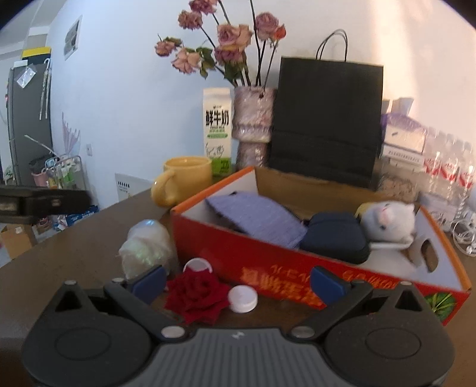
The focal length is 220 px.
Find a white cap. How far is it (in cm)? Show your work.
Location: (242, 298)
Edge pixels: (228, 299), (258, 299)
Apparent span = 258 - 228 = 30 px
Actual span ≈ 3.0 cm
Distance = focal length * actual span / apparent span = 220 * 3.0 / 30 = 22.0 cm
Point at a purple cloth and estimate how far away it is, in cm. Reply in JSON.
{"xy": [258, 219], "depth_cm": 27.3}
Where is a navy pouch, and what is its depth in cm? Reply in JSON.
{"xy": [335, 235], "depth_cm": 21.4}
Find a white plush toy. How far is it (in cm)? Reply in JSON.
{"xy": [387, 222], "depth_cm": 21.5}
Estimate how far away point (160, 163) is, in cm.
93.9
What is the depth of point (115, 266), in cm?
25.0
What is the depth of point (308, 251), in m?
0.20
